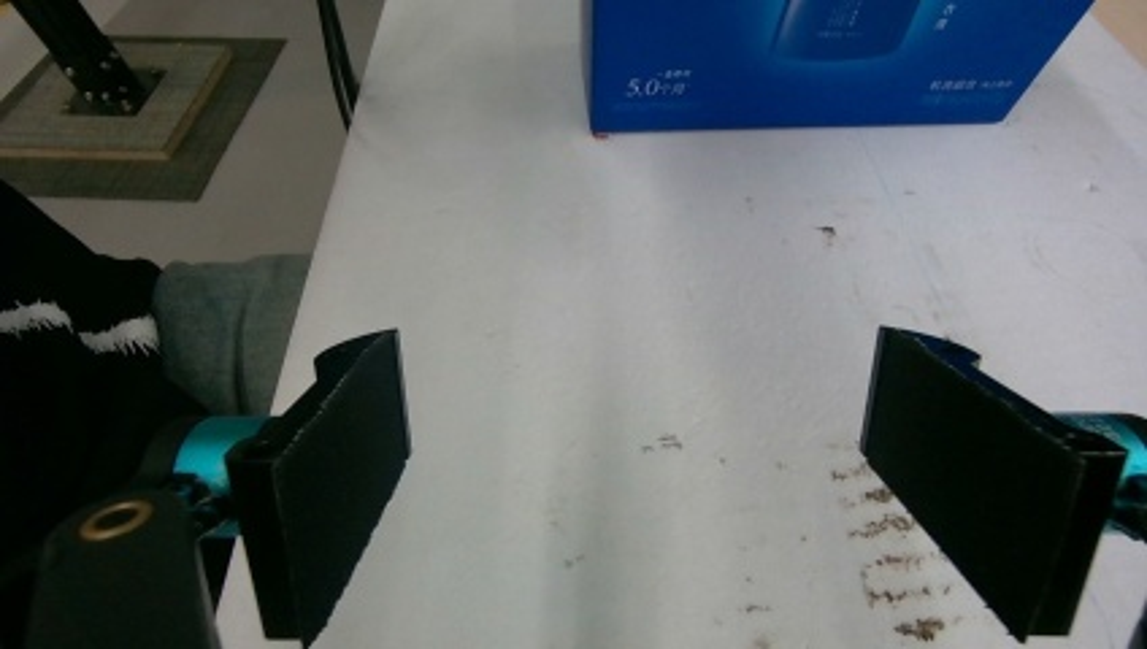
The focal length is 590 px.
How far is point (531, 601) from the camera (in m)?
0.20
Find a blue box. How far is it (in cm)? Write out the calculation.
Pixel: (715, 63)
Opposite edges: (585, 66), (1042, 66)
Size in pixels = 1042 - 585 = 457 px
True size ≈ 24.6 cm
Depth = focal length · true size / size in pixels = 590 · 24.6 / 457 = 31.8 cm
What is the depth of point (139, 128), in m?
1.32
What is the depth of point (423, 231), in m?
0.30
